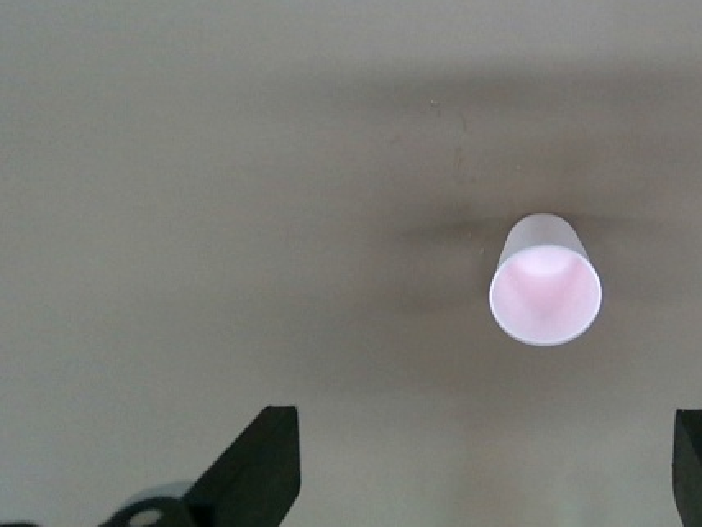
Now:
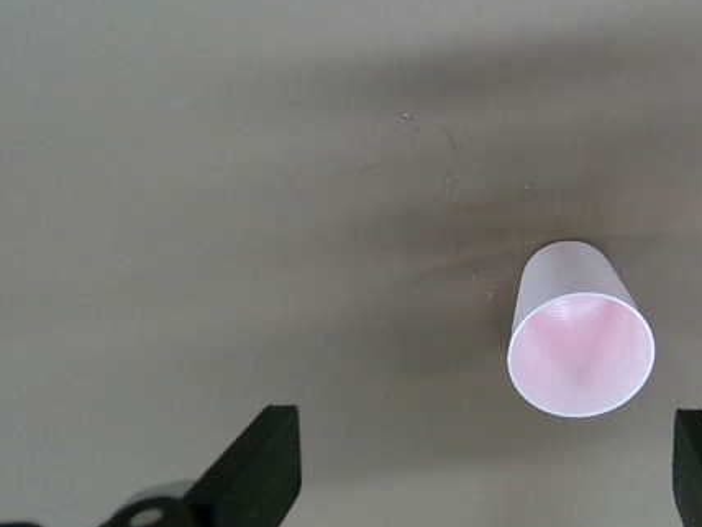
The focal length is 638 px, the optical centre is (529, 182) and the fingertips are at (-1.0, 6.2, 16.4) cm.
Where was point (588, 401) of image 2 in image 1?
[547, 332]
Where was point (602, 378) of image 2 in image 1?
[560, 317]
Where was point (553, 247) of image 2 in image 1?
[534, 217]
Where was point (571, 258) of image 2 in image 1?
[548, 225]
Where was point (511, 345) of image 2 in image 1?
[492, 286]
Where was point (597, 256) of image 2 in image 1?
[568, 229]
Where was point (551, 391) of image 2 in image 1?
[520, 322]
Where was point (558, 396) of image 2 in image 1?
[525, 327]
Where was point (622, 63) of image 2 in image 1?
[604, 82]
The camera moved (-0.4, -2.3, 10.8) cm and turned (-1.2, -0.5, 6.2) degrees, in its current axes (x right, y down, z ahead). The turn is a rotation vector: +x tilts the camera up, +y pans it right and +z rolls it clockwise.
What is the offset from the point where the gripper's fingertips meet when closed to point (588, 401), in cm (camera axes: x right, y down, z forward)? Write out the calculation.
Match in image 1: (547, 332)
Lens distortion: small
Without the rotation = (547, 332) rotated by (1.2, 0.5, -6.2) degrees = (568, 315)
Disparity in y = 315 - 401 = -86 px
Pixels from centre = 315 - 182 = 133 px
Depth = (focal length * move down - pixels from centre * move ahead) / disparity = (638 * (-2.3) - 133 * 10.8) / (-86) = (-1467.4 - 1436.4) / (-86) = -2903.8 / (-86) = 33.8 cm
Right of the camera = (x - centre x) * depth / focal length = (588 - 529) * 33.8 / 638 = 3.1 cm
Down from the camera = (y - centre y) * depth / focal length = (401 - 182) * 33.8 / 638 = 11.6 cm
Offset = (right, down, depth) - fingertips = (3.1, 11.6, 33.8) - (-1.0, 6.2, 16.4) = (4.1, 5.4, 17.4) cm
Would the fingertips close on that exact spot? no
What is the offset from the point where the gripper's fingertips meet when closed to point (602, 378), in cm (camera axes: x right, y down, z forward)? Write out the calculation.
Match in image 1: (560, 317)
Lens distortion: small
Without the rotation = (560, 317) rotated by (1.2, 0.5, -6.2) degrees = (579, 299)
Disparity in y = 299 - 378 = -79 px
Pixels from centre = 299 - 182 = 117 px
Depth = (focal length * move down - pixels from centre * move ahead) / disparity = (638 * (-2.3) - 117 * 10.8) / (-79) = (-1467.4 - 1263.6) / (-79) = -2731 / (-79) = 34.6 cm
Right of the camera = (x - centre x) * depth / focal length = (602 - 529) * 34.6 / 638 = 4.0 cm
Down from the camera = (y - centre y) * depth / focal length = (378 - 182) * 34.6 / 638 = 10.6 cm
Offset = (right, down, depth) - fingertips = (4.0, 10.6, 34.6) - (-1.0, 6.2, 16.4) = (5.0, 4.4, 18.2) cm
Would the fingertips close on that exact spot? no
